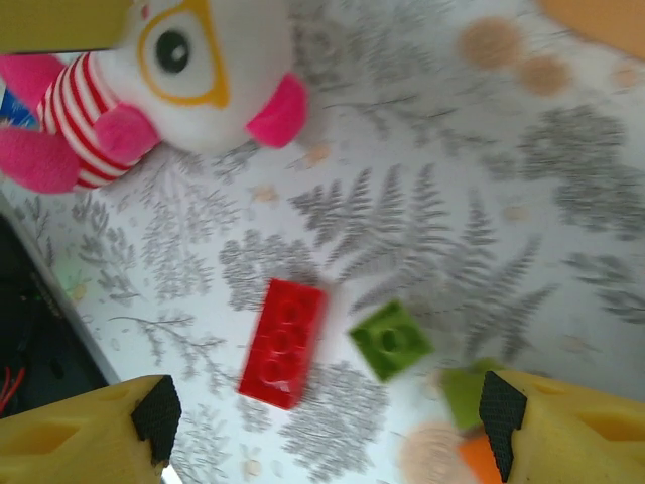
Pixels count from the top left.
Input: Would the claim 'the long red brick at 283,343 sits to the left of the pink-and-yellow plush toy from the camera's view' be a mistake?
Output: yes
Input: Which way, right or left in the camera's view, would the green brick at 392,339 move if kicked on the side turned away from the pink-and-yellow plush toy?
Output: left
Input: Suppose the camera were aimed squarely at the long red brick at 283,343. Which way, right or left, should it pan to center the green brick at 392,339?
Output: right
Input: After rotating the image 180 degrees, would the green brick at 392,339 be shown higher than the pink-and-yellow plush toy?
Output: yes
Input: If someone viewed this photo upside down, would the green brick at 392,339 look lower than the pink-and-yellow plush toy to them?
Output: no
